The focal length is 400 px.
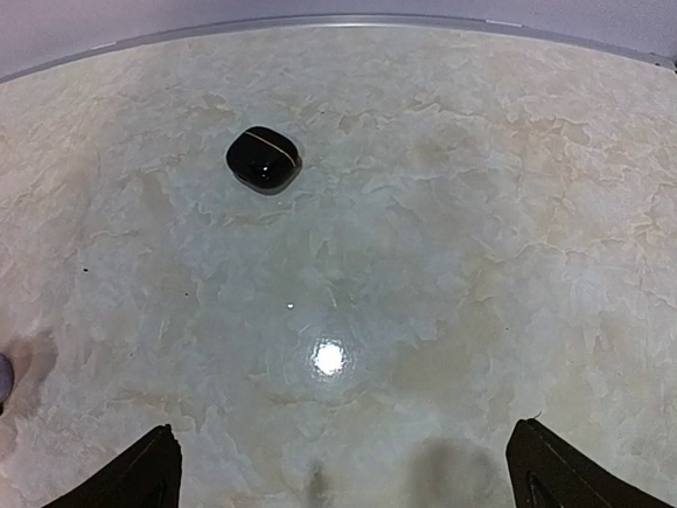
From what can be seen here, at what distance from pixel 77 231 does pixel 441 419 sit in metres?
0.329

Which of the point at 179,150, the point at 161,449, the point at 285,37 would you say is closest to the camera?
the point at 161,449

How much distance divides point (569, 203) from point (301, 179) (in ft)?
0.684

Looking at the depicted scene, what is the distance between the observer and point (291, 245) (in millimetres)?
278

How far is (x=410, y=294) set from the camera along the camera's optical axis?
0.257 metres

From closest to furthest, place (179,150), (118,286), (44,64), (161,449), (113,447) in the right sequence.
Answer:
(161,449), (113,447), (118,286), (179,150), (44,64)

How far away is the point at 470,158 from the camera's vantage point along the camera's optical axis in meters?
0.293

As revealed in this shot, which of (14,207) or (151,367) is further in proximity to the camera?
(14,207)

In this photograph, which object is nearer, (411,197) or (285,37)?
(411,197)

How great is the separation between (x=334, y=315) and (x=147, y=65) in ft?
1.167

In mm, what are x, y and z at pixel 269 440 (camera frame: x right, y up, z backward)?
(-43, -117, -228)

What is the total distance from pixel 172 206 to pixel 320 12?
0.283 m

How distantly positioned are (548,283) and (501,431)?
0.105 meters

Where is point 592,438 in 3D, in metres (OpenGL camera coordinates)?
(0.166, -0.122, -0.205)

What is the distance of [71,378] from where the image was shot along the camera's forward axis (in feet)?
0.828

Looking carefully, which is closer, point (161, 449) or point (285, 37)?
point (161, 449)

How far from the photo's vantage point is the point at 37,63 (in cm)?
44.7

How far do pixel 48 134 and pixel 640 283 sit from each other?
599 millimetres

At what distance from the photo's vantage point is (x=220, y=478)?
0.220 meters

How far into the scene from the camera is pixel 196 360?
0.827 ft

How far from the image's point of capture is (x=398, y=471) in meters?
0.214

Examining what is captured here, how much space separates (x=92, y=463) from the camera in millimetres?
226

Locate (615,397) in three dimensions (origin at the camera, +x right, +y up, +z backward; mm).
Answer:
(187, -98, -213)
